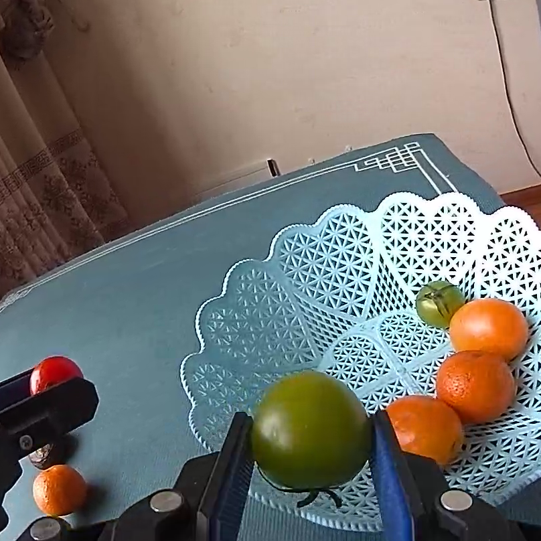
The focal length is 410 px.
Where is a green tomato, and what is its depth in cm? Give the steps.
Pixel: (313, 427)
Opposite edges: (252, 430), (371, 430)
Span in the image = 371 − 252 = 119 px
Physical span ≈ 3.2 cm
Depth = focal length × physical span ÷ span in the image = 410 × 3.2 ÷ 119 = 11.0 cm
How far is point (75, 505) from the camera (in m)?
0.218
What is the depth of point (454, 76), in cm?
119.8
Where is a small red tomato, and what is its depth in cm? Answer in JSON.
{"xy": [52, 370], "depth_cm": 14.0}
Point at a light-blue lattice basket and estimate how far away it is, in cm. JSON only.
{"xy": [331, 297], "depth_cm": 27.4}
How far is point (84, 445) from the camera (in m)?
0.274
